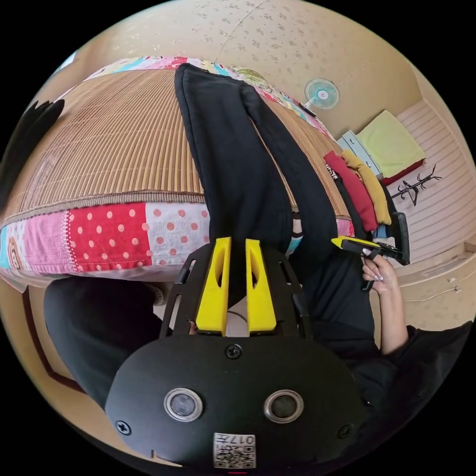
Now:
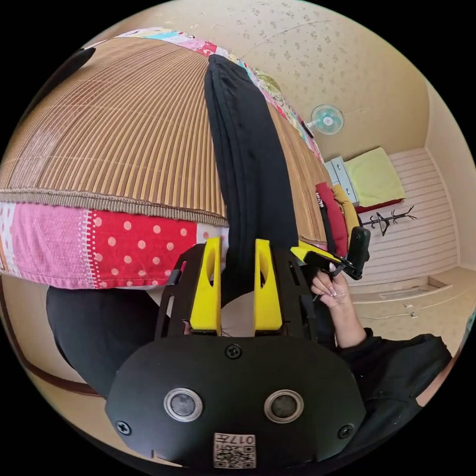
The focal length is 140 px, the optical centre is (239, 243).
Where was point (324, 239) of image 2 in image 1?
[346, 213]
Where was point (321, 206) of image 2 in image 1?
[335, 178]
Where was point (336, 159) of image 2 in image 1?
[347, 133]
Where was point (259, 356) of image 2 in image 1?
on the gripper
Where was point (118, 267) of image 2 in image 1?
[87, 252]
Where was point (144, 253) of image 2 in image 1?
[103, 237]
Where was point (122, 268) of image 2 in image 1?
[90, 253]
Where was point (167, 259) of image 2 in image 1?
[122, 240]
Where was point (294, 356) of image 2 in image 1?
on the gripper
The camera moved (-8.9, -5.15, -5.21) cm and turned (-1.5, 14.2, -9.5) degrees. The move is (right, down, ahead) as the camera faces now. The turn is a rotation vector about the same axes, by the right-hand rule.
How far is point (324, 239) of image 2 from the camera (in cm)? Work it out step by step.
Match in image 1: (346, 213)
Lens distortion: too large to triangulate
Depth ≈ 59.5 cm
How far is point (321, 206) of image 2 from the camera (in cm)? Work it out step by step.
Match in image 1: (335, 178)
Lens distortion: too large to triangulate
Depth ≈ 65.4 cm
